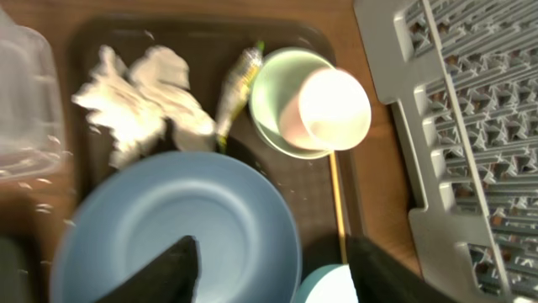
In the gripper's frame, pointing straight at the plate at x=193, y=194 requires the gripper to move down.
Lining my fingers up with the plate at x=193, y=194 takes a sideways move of 8 centimeters left.
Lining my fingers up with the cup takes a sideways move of 6 centimeters right.
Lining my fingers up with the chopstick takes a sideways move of 8 centimeters right.
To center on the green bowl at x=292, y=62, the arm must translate right.
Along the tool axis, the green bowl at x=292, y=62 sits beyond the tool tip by 25 centimeters.
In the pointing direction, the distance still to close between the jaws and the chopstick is 22 centimeters.
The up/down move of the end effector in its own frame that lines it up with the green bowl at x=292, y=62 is 3 centimeters up.
